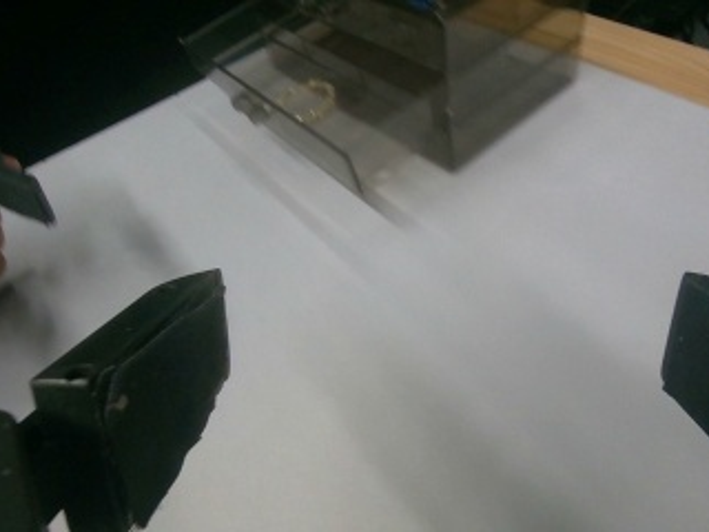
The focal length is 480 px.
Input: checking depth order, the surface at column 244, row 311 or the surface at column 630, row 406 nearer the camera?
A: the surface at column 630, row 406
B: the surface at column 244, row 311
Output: A
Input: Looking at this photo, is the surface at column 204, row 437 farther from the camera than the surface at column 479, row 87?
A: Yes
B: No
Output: B
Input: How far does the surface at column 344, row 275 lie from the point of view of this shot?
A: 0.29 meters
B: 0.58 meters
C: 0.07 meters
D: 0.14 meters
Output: A
